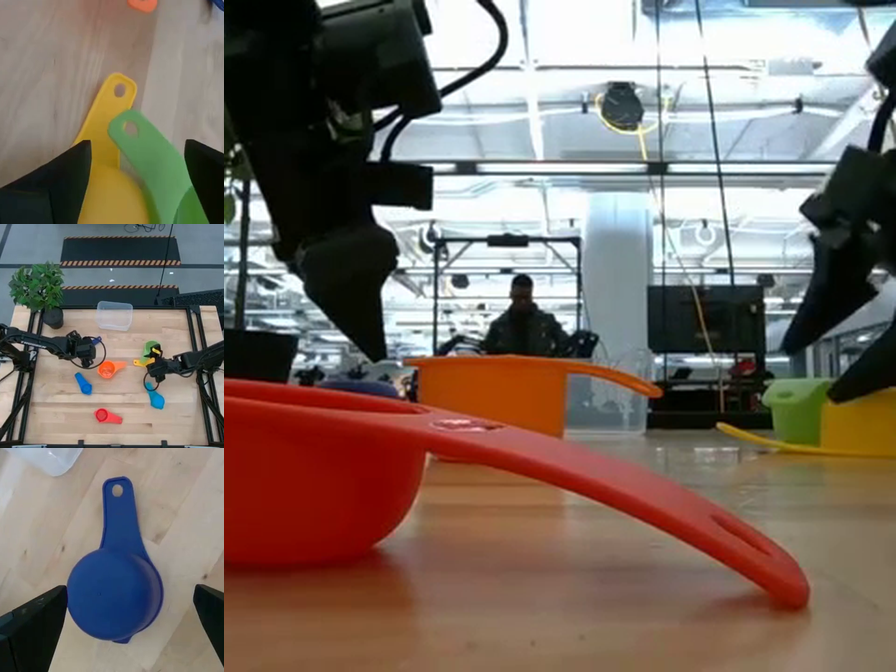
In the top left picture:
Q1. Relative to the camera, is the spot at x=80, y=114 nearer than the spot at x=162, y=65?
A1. yes

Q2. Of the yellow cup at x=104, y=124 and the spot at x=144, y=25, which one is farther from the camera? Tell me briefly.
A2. The spot at x=144, y=25 is more distant.

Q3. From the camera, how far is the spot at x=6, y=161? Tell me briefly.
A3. 0.111 m, roughly.

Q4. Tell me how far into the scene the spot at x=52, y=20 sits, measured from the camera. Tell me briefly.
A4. That's 0.138 m.

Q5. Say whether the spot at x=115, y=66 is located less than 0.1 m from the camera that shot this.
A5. no

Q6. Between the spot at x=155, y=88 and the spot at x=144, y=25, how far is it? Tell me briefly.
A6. Looks like 0.061 m.

